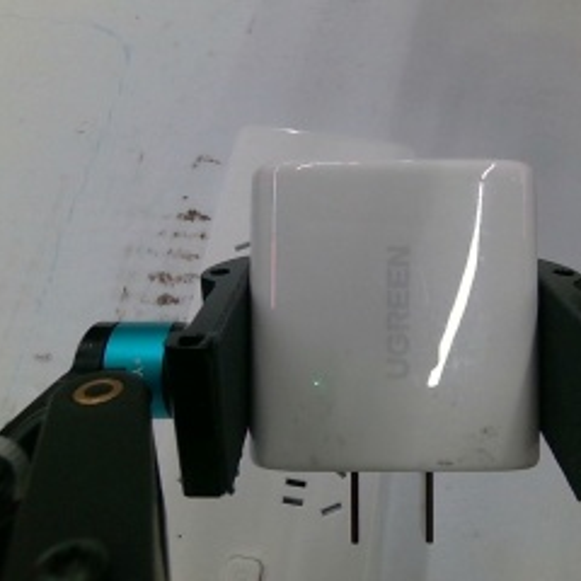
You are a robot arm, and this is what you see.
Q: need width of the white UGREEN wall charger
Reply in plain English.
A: 0.048 m wide.
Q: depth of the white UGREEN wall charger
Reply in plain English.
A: The depth is 0.089 m.
